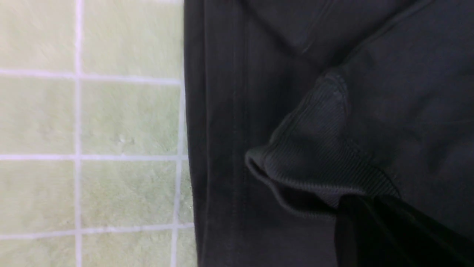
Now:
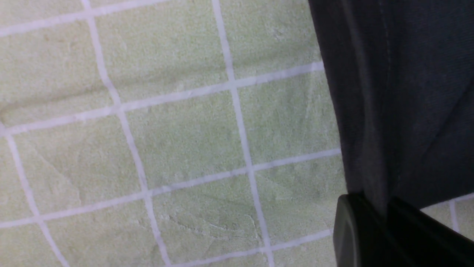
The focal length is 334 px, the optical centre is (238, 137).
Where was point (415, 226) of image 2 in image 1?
on the gripper
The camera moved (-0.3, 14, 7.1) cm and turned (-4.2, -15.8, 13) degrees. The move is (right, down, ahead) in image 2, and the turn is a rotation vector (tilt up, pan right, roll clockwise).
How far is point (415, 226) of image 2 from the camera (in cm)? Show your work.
Match in image 1: it moves with the camera, so can't triangulate
Depth ≈ 8.8 cm
